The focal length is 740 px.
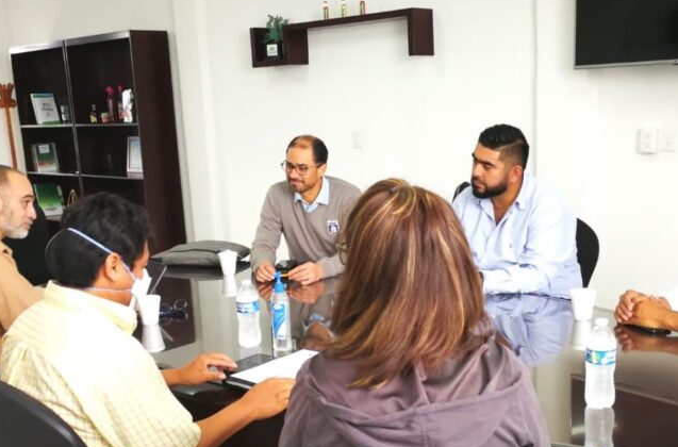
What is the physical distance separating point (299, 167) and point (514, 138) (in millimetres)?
889

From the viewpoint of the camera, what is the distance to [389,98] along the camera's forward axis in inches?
167

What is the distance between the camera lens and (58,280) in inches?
60.3

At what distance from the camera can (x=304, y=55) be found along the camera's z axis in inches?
181

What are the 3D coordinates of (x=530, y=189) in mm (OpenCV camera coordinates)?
(669, -117, 2571)

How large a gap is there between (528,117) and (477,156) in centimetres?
115

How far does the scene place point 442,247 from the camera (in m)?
1.07

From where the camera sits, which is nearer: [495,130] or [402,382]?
[402,382]

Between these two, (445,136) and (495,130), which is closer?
(495,130)

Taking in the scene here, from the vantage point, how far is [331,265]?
2.71 meters

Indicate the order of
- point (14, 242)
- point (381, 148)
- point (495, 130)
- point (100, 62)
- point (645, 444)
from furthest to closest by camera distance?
point (100, 62) > point (381, 148) > point (14, 242) > point (495, 130) > point (645, 444)

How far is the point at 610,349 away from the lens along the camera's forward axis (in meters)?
1.50

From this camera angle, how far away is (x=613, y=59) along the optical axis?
10.4ft

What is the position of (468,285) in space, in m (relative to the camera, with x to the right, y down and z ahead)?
(0.19, 0.09, 1.09)

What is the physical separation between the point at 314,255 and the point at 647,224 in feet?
4.98

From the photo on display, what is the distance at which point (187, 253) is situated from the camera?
310 cm

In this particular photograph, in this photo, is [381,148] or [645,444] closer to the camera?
[645,444]

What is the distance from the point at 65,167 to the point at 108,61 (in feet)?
3.83

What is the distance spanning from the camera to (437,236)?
1.07 metres

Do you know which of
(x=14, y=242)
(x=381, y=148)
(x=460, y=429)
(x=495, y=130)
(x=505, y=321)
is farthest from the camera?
(x=381, y=148)

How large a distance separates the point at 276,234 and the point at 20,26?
15.4 feet

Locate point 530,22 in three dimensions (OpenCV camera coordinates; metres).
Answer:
(0.92, -0.97, 3.54)

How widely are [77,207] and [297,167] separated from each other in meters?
1.50
